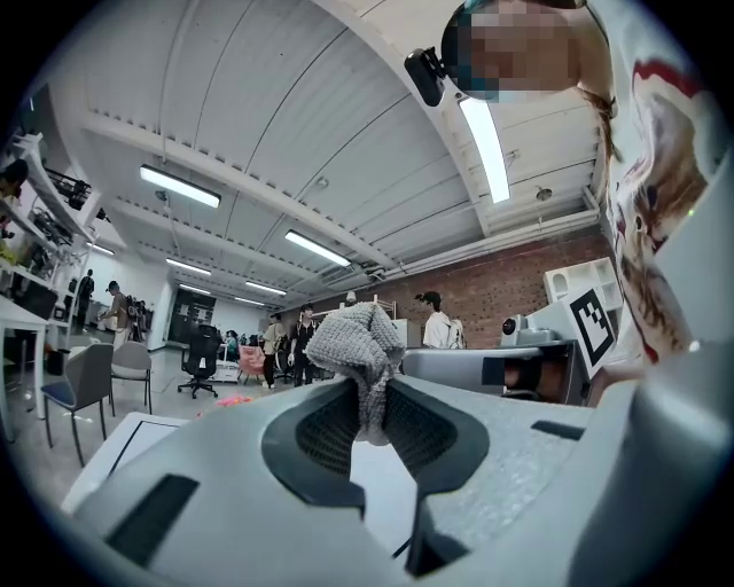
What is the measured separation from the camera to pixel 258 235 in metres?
2.98

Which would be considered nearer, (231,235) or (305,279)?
(231,235)

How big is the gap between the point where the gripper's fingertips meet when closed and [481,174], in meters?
2.48

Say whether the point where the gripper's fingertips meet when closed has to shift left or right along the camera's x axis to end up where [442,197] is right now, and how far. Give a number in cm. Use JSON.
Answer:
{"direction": "right", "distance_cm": 99.0}

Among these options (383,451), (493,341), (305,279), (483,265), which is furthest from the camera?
(305,279)

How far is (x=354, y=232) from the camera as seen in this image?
2929mm

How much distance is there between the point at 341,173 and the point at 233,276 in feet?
15.91

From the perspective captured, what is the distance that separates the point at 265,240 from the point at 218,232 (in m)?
1.04

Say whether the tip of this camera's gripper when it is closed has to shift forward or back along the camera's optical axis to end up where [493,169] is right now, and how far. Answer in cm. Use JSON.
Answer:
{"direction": "forward", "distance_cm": 110.6}

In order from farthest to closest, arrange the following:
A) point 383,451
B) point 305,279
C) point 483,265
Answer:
point 305,279 > point 483,265 > point 383,451

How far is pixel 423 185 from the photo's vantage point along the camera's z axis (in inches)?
76.05

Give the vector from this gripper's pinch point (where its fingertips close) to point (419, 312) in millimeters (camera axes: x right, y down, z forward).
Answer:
(976, 384, 3158)

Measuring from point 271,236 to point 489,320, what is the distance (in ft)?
13.59

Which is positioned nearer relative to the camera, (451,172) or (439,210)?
(451,172)

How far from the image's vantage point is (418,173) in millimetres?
1780

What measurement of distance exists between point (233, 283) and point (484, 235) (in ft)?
21.54

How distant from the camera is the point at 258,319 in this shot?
210.65 inches

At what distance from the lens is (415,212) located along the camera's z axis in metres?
2.42

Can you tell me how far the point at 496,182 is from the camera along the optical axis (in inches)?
53.09

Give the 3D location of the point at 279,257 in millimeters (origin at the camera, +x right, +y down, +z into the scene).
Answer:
(-2133, -781, 3843)

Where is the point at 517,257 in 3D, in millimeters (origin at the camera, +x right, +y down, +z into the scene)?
(2407, -526, 2261)

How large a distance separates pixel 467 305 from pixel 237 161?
3.89 meters

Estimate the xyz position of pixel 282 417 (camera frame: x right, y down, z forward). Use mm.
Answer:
(-46, 68, 74)

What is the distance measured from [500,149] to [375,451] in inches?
82.51

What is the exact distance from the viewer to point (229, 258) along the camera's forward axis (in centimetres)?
378.5

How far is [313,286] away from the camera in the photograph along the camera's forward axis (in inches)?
201.70

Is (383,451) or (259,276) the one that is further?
(259,276)
